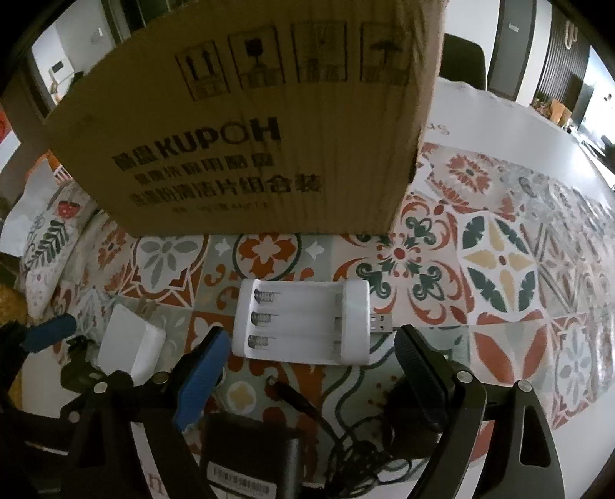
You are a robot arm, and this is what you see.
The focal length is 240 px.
Nearer to camera: the black power brick, or the white battery charger? Reply in plain English. It's the black power brick.
What distance is the cardboard box from the camera at? Reply in plain English. 86 mm or so.
the white battery charger how wide
Reply in plain English. Around 46 mm across.
Please give distance of the black power brick seen at x=250, y=457 from the cardboard box seen at x=269, y=134. Reply in plain English. roughly 143 mm
